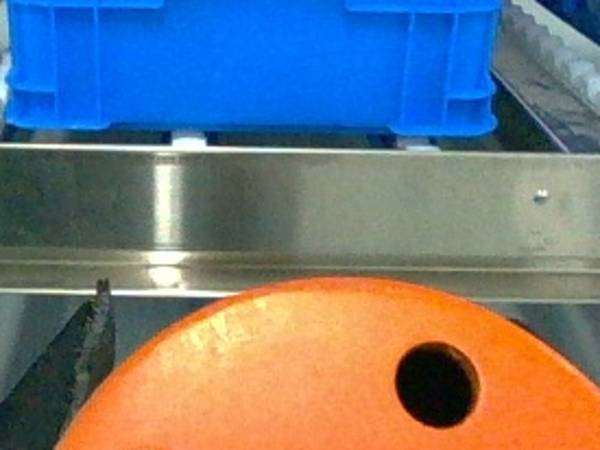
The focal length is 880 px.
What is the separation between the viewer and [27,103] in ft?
1.76

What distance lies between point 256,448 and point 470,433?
0.063ft

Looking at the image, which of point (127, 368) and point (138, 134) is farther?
point (138, 134)

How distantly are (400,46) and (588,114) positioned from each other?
18.6 cm

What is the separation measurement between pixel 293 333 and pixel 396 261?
479 millimetres

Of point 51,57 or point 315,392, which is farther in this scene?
point 51,57

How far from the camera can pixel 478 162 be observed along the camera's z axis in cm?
52.4

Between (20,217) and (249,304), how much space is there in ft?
1.52

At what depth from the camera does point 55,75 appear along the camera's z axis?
0.52 meters

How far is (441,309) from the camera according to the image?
78mm

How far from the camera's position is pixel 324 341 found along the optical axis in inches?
2.89

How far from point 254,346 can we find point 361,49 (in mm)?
483

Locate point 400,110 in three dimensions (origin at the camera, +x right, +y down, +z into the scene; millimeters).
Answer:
(63, -73, 566)

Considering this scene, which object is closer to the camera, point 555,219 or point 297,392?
point 297,392

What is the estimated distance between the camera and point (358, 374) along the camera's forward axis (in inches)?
2.89

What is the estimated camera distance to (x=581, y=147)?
1.962ft

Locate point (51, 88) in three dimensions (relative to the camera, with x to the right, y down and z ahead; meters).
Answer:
(-0.155, -0.084, 0.529)

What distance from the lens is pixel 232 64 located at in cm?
53.6

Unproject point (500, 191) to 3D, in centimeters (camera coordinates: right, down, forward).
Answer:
(11.7, -2.1, 53.6)

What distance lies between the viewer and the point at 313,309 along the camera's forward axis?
0.07m
